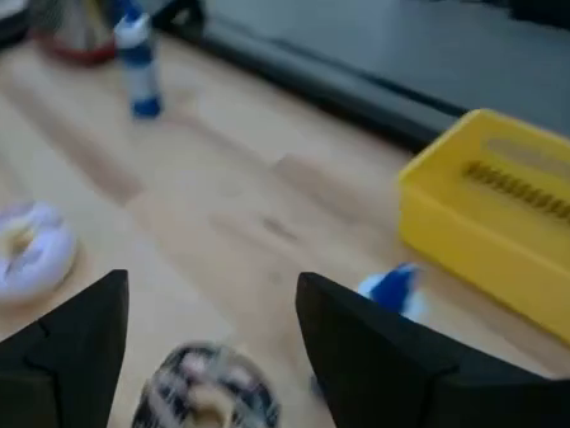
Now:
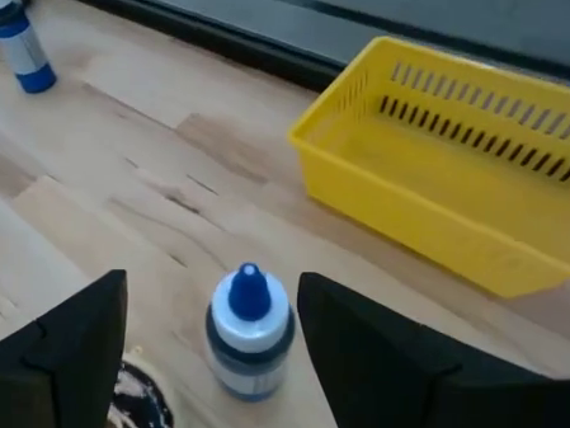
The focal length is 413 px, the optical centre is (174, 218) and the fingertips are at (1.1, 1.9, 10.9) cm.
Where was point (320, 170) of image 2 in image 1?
[422, 215]
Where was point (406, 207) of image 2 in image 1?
[507, 256]
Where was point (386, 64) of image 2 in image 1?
[483, 132]
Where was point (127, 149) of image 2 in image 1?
[228, 177]
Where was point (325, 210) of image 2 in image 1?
[418, 255]
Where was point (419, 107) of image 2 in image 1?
[511, 175]
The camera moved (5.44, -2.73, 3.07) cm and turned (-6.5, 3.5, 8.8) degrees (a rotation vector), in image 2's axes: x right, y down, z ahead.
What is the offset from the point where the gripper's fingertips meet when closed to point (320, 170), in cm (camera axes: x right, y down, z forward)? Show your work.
In image 1: (422, 215)
Lens distortion: small
Corrected for the turn = (422, 215) rotated by (6.5, -3.5, -8.8) degrees = (385, 134)
Shift in x = 385 - 320 = 65 px
Pixels from centre = 385 - 174 = 211 px
Depth = (focal length * move right - pixels from centre * move ahead) / shift = (413 * 5.44 - 211 * 3.07) / 65 = (2246.72 - 647.77) / 65 = 1598.95 / 65 = 24.6 cm
Right of the camera = (x - centre x) * depth / focal length = (320 - 174) * 24.6 / 413 = 8.7 cm
Down from the camera = (y - centre y) * depth / focal length = (170 - 218) * 24.6 / 413 = -2.9 cm
Offset = (right, down, depth) - fingertips = (8.7, -2.9, 24.6) - (1.1, 1.9, 10.9) = (7.6, -4.8, 13.7) cm
Would closing now pinch that exact spot? no
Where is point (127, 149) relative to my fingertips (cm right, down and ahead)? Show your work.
In image 1: (228, 177)
Lens distortion: small
Corrected for the turn = (228, 177) rotated by (6.5, -3.5, -8.8) degrees = (193, 123)
Shift in x = 193 - 127 = 66 px
Pixels from centre = 193 - 174 = 19 px
Depth = (focal length * move right - pixels from centre * move ahead) / shift = (413 * 5.44 - 19 * 3.07) / 66 = (2246.72 - 58.33) / 66 = 2188.39 / 66 = 33.2 cm
Right of the camera = (x - centre x) * depth / focal length = (127 - 174) * 33.2 / 413 = -3.8 cm
Down from the camera = (y - centre y) * depth / focal length = (149 - 218) * 33.2 / 413 = -5.5 cm
Offset = (right, down, depth) - fingertips = (-3.8, -5.5, 33.2) - (1.1, 1.9, 10.9) = (-4.9, -7.4, 22.3) cm
Would closing now pinch that exact spot? no
